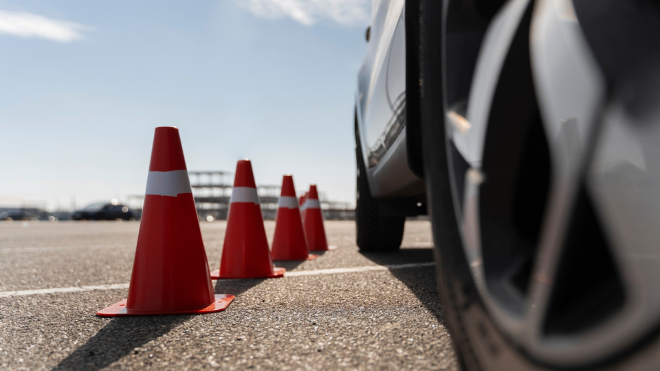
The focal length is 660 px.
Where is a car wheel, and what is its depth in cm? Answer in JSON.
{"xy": [370, 215], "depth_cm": 353.9}
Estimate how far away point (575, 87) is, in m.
1.310
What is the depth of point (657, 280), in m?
1.235
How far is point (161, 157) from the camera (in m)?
2.299
